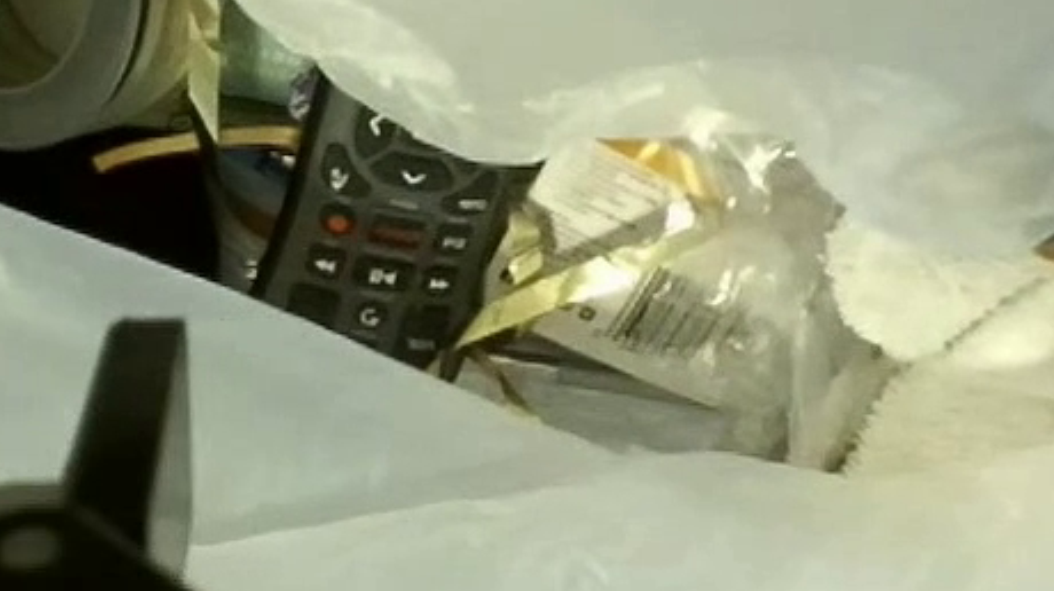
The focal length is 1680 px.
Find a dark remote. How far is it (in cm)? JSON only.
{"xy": [376, 266], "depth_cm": 36.3}
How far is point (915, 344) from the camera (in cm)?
34.2
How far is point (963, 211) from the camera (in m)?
0.254
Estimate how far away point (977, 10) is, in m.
0.209
